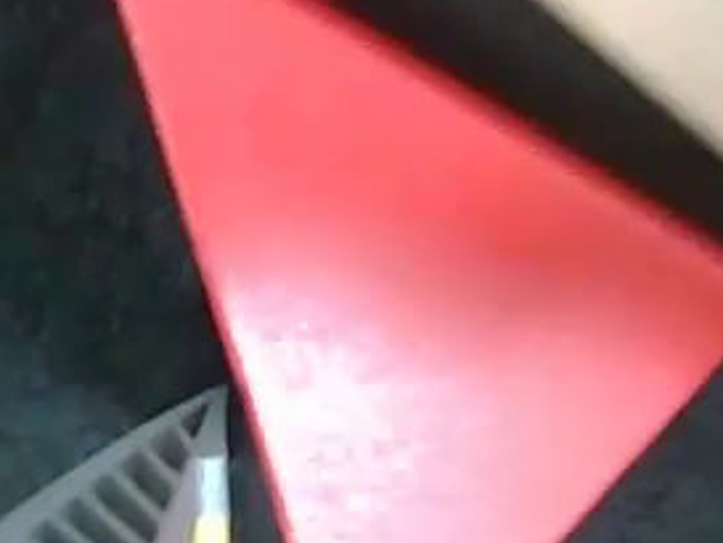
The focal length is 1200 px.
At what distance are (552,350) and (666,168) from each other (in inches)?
0.78

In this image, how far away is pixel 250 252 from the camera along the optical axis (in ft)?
0.349

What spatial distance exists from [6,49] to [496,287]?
0.048m

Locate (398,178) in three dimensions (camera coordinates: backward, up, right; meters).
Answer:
(-0.105, 0.008, 0.003)

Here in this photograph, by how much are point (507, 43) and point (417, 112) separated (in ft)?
0.035

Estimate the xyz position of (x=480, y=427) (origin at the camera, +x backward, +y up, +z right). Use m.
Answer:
(-0.117, -0.015, 0.011)

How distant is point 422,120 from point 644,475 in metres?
0.049

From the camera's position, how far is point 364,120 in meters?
0.102

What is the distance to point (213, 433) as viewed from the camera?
11.5 centimetres

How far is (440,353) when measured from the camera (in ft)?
0.370

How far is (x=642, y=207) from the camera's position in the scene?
4.29 inches

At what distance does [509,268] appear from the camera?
0.359 ft

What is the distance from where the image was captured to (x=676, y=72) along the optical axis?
3.90 inches

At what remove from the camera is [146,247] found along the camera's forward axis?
109mm

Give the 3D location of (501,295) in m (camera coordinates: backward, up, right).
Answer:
(-0.111, -0.002, 0.013)

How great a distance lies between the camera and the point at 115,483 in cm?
10.7

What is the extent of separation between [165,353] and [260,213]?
0.019 meters
